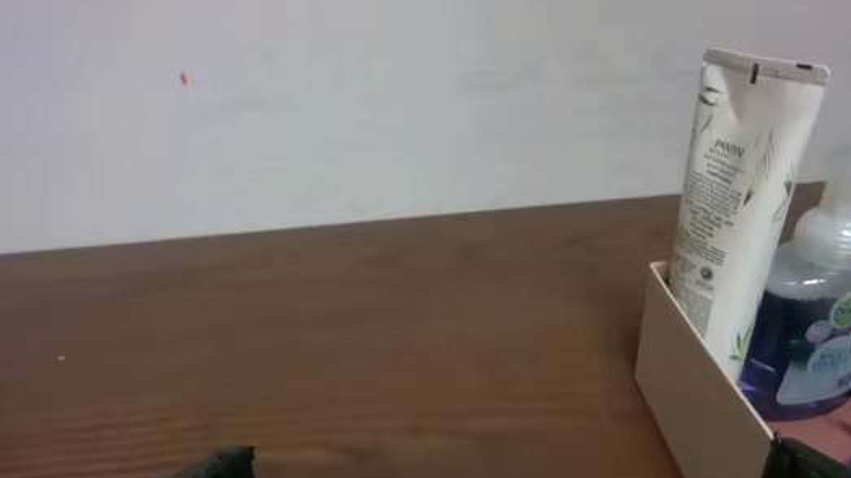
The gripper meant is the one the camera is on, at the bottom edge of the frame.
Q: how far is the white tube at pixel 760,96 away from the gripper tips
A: 0.216 m
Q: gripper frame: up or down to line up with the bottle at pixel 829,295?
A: down
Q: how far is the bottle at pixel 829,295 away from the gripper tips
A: 0.255 m
